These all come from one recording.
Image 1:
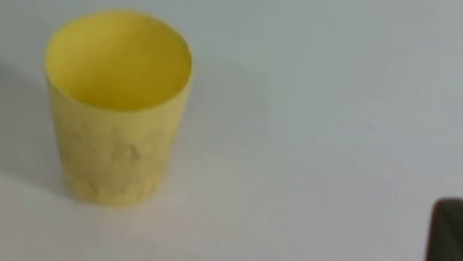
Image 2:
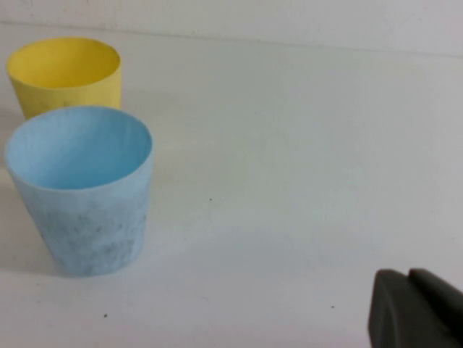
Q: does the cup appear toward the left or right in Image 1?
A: left
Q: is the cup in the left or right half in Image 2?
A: left
